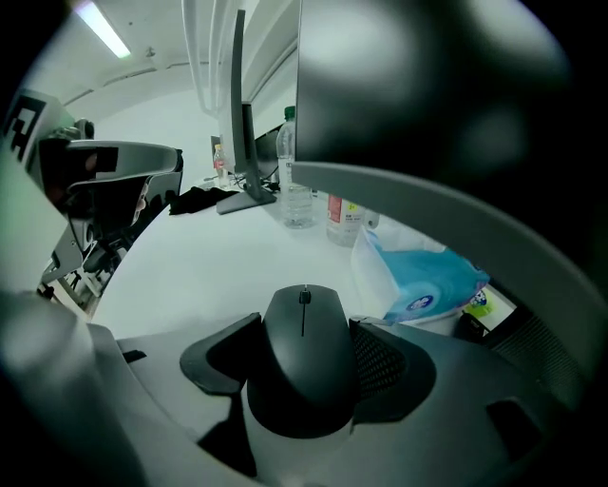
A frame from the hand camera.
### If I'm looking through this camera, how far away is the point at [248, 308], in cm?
~14.0 cm

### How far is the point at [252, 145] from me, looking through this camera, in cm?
~22.0 cm

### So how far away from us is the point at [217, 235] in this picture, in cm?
~27.5 cm

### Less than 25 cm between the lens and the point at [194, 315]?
yes

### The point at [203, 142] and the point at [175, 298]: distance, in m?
~2.345 m

